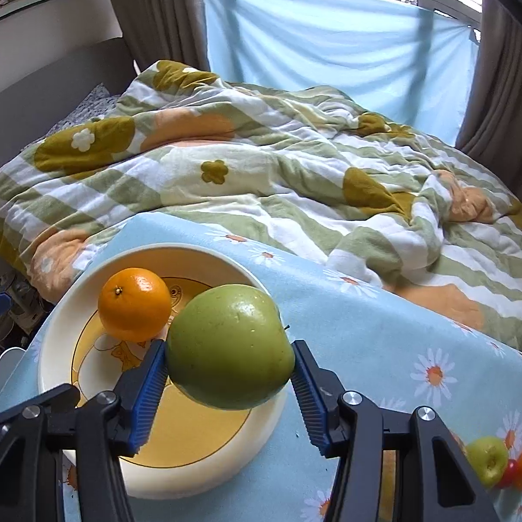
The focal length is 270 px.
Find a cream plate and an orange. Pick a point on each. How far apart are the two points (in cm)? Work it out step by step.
Cream plate: at (53, 343), depth ≈ 19.0 cm
Orange: at (134, 304), depth ≈ 17.7 cm
Offset in the image plane ≈ 9.4 cm
Depth offset = 19.0 - 17.7 = 1.3 cm
Total distance = sqrt(offset in the image plane^2 + depth offset^2) = sqrt(9.4^2 + 1.3^2) = 9.5 cm
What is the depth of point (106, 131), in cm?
62.7
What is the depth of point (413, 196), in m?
0.519
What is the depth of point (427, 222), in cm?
40.4
